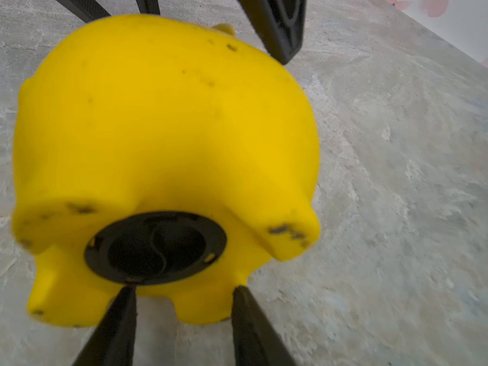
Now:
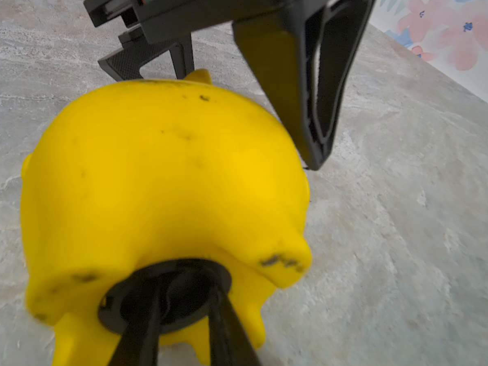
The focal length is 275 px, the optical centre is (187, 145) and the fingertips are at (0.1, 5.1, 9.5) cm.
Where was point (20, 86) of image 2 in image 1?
out of view
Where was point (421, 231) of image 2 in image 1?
[384, 162]
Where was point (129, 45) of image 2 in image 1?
out of view
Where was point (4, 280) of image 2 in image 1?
out of view
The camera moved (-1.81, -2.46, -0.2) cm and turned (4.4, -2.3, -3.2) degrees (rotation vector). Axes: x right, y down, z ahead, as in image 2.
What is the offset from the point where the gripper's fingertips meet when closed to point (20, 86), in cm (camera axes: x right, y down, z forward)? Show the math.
In image 1: out of view, so can't triangulate
Depth by eye ≈ 21.0 cm
Right of the camera ≈ -12.7 cm
Down from the camera ≈ -4.2 cm
Offset = (right, down, depth) − fingertips = (-12.7, -4.2, 21.0) − (0.1, 5.1, 9.5) = (-12.8, -9.3, 11.5) cm
If I closed now, would that point be between the fingertips? no
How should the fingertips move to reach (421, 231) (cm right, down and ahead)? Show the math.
In image 1: (384, 162)
Lens distortion: small, but non-square pixels can throw off triangulation
Depth by eye ≈ 22.6 cm
Right of the camera ≈ 19.4 cm
Down from the camera ≈ 6.6 cm
Offset = (right, down, depth) − fingertips = (19.4, 6.6, 22.6) − (0.1, 5.1, 9.5) = (19.3, 1.5, 13.1) cm
If I closed now, would that point be between the fingertips? no
